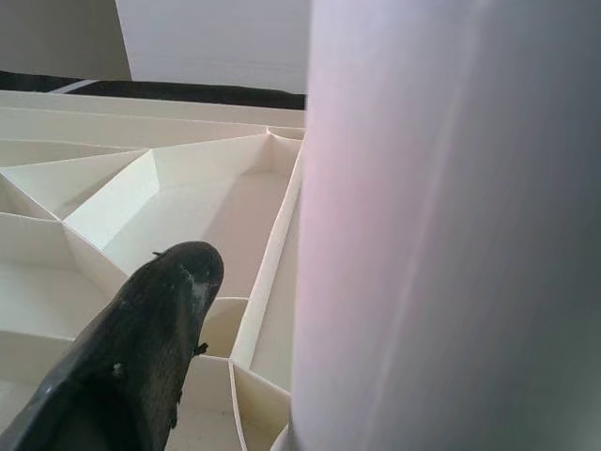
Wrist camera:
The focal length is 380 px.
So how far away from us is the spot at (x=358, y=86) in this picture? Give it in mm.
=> 59
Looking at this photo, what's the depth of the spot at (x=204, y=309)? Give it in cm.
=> 8
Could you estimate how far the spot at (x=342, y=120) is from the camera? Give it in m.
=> 0.06
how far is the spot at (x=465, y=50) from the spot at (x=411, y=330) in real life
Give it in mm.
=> 40
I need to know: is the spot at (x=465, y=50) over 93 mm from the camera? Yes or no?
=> No.
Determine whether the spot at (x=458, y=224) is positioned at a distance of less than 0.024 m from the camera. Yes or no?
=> No.
